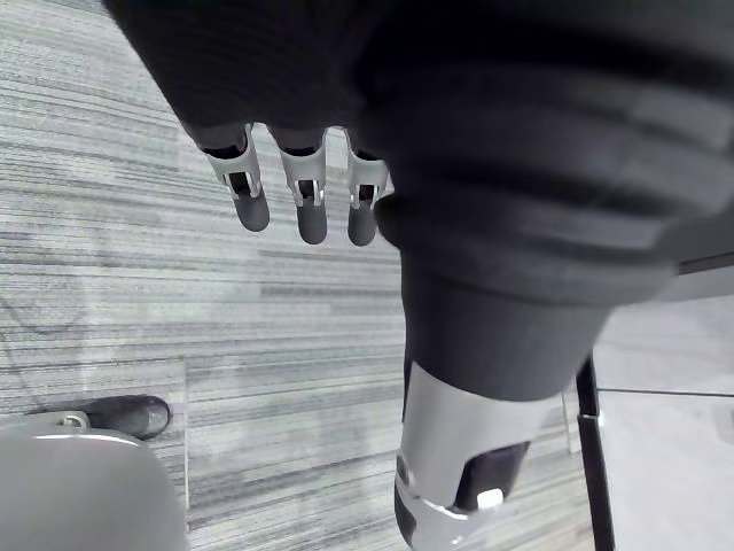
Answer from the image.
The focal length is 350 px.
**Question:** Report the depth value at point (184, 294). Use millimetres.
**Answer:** About 595 millimetres.

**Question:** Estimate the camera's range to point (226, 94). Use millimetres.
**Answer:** About 74 millimetres.

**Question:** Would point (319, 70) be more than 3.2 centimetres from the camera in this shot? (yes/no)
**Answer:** Yes.

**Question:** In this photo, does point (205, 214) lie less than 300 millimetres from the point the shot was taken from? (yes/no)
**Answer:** No.

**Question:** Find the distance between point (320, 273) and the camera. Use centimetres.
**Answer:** About 72 centimetres.

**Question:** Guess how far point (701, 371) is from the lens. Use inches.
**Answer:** About 31 inches.

